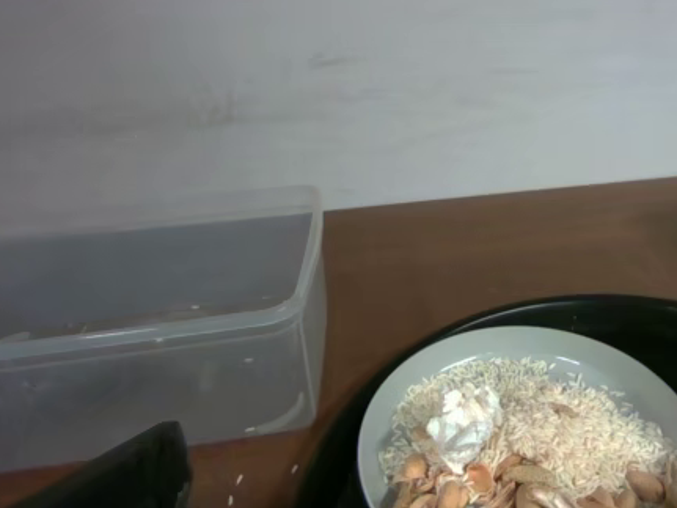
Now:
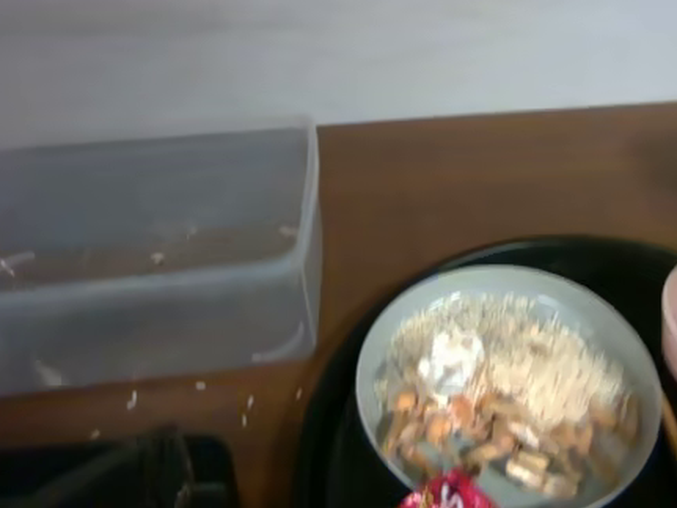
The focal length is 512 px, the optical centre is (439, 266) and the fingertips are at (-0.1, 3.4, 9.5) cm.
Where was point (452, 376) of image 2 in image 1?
[466, 435]
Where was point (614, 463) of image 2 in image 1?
out of view
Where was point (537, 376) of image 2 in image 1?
[564, 439]
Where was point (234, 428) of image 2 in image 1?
out of view
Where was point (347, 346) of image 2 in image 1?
[349, 414]
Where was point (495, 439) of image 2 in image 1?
out of view
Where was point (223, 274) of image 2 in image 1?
[217, 323]
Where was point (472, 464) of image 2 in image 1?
out of view
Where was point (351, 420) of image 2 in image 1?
[352, 496]
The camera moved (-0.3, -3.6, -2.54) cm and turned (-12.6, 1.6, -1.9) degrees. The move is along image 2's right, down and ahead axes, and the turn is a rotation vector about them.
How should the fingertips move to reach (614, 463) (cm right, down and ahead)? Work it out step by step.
In image 1: out of view, so can't triangulate
Estimated depth ≈ 28.5 cm
Right of the camera ≈ 9.9 cm
Down from the camera ≈ 11.0 cm
From the fingertips = (right, down, depth) − fingertips = (9.9, 11.0, 28.5) − (-0.1, 3.4, 9.5) = (10.0, 7.6, 19.0) cm
Is that point where the fingertips would close? no
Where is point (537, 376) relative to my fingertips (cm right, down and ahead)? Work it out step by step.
In image 1: (564, 439)
Lens distortion: small
With the camera's turn undone = (564, 439) rotated by (12.6, -1.6, 1.9) degrees = (540, 323)
Shift in y = 323 − 376 = -53 px
Pixels from centre = 323 − 266 = 57 px
Depth = (focal length × move down − pixels from centre × move ahead) / shift = (512 × (-3.6) − 57 × (-2.54)) / (-53) = (-1843.2 − (-144.78)) / (-53) = -1698.42 / (-53) = 32.0 cm
Right of the camera = (x − centre x) × depth / focal length = (537 − 439) × 32.0 / 512 = 6.1 cm
Down from the camera = (y − centre y) × depth / focal length = (376 − 266) × 32.0 / 512 = 6.9 cm
From the fingertips = (right, down, depth) − fingertips = (6.1, 6.9, 32.0) − (-0.1, 3.4, 9.5) = (6.2, 3.5, 22.5) cm
Is that point where the fingertips would close? no
